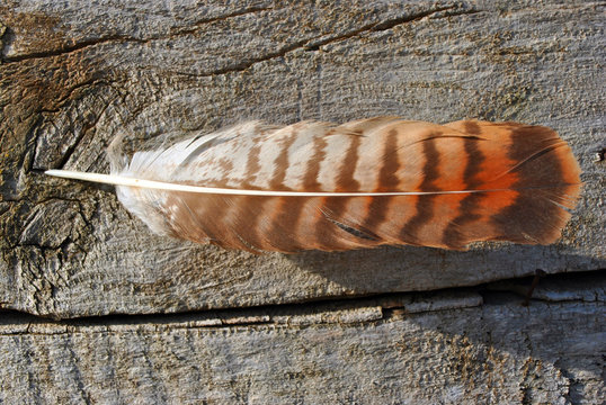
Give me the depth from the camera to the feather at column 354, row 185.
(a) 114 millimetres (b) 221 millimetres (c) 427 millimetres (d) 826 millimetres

b

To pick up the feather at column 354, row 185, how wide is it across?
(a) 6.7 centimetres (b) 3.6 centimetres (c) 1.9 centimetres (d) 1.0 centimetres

b

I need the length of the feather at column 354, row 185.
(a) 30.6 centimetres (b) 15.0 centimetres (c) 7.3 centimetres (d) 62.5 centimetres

b

